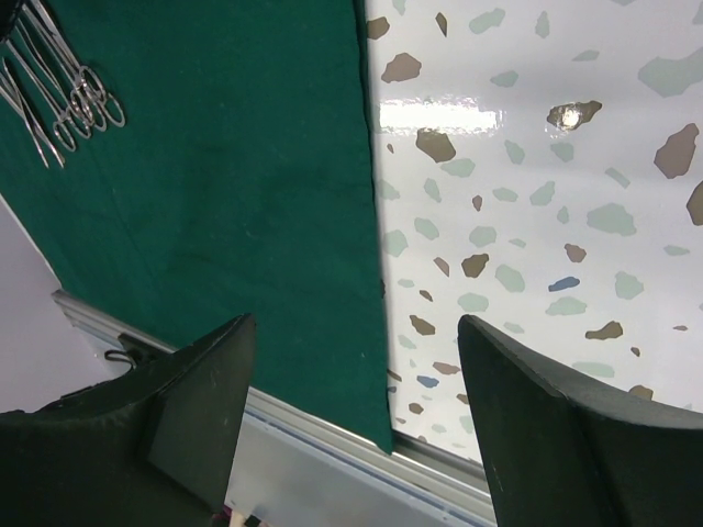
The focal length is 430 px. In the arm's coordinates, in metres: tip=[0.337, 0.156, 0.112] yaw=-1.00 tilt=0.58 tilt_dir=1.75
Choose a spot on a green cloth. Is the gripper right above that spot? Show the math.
Green cloth: at (221, 208)
Where the gripper would land: (463, 197)
Error right in the image ≈ -0.183 m
Error up in the image ≈ -0.059 m
Image right, in the arm's axes = (cos(yaw), sin(yaw)) = (cos(-1.00), sin(-1.00)) = (0.540, -0.841)
Image up, in the arm's axes = (-sin(yaw), cos(yaw)) = (0.841, 0.540)
Move = error right · image right + error up · image up = -0.183 · (0.540, -0.841) + (-0.059) · (0.841, 0.540) = (-0.148, 0.122) m
Target = tip + move = (0.337, 0.156) + (-0.148, 0.122) = (0.189, 0.278) m
Length of the move = √((-0.148)² + 0.122²) = 0.192 m
Lined up (within 0.02 m)? 0.192 ≥ 0.02, so no
